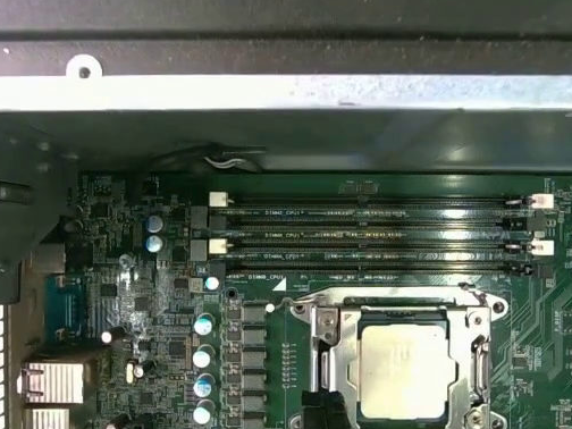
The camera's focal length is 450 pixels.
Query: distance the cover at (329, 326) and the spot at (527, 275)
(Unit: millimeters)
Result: Roughly 91 millimeters.
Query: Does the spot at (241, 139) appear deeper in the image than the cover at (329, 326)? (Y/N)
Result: N.
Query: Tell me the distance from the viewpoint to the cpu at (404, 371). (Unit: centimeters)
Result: Roughly 20 centimeters.
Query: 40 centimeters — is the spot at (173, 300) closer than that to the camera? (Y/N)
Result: Y.
